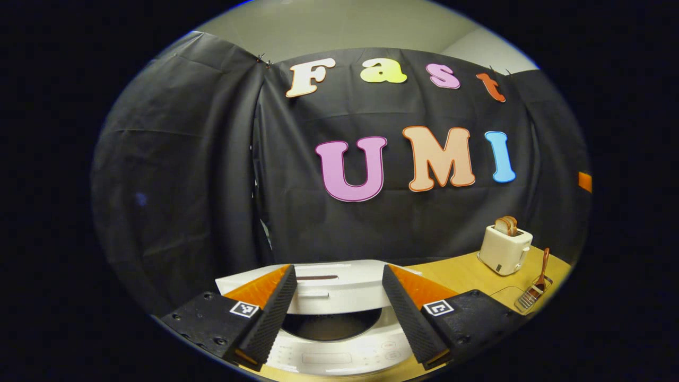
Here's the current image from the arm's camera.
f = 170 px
Any wooden table in view? (Y/N)

Y.

How far is point (296, 199) from where the picture was taken?

74.3 centimeters.

Pick the farther one: point (450, 276) or point (287, 223).

Point (287, 223).

